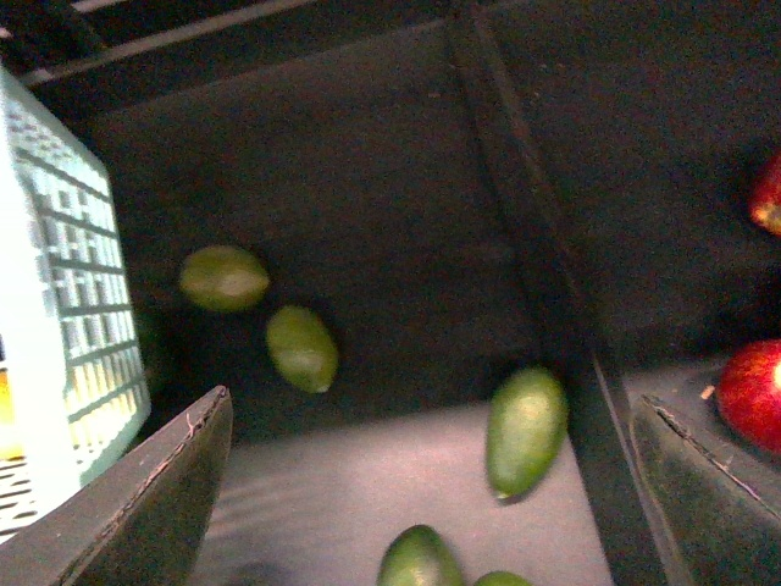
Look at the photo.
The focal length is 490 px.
Query: left shift needed to align gripper with the red fruit located at x=749, y=385? Yes or no?
Result: no
Query: Along the approach direction, how far is the red fruit located at x=749, y=385 past the fingertips (cm)? No need to be exact. Just the number.
Result: 21
